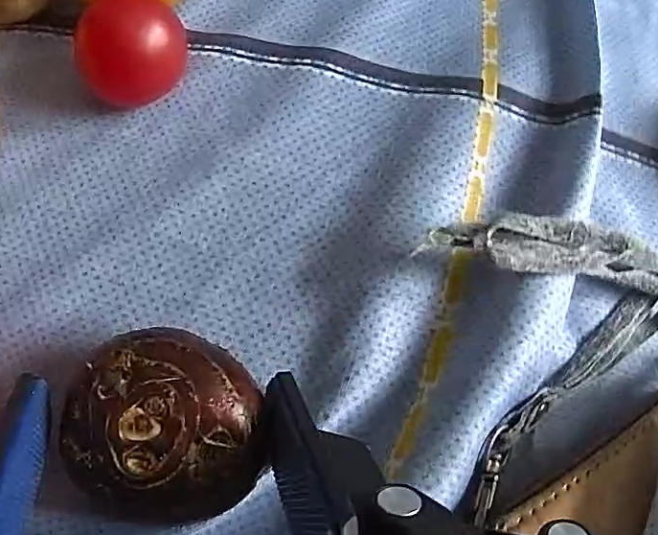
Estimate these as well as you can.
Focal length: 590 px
- The point at 38,58 vs the tan pouch at 586,488: is the first one farther from the camera? Reply YES or NO.
= YES
- What's the as-the-crow-flies distance from the tan pouch at 586,488 to the grey strap at 539,246 in meters?
= 0.055
- Give the depth of the point at 295,314 relative to the camera. I need it in meters.
= 0.136
- Which is further off, the point at 301,25 or the grey strap at 539,246?
= point at 301,25
